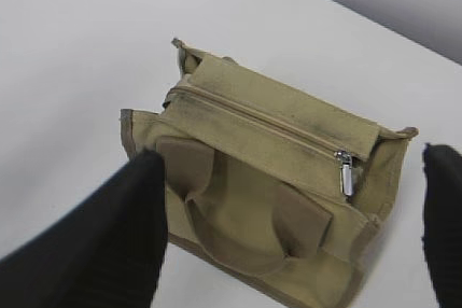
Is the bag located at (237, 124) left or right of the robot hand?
left
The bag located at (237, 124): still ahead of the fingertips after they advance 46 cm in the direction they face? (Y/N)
N
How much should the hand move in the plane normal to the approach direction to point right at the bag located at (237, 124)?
left: 4.6 cm / down: 14.9 cm
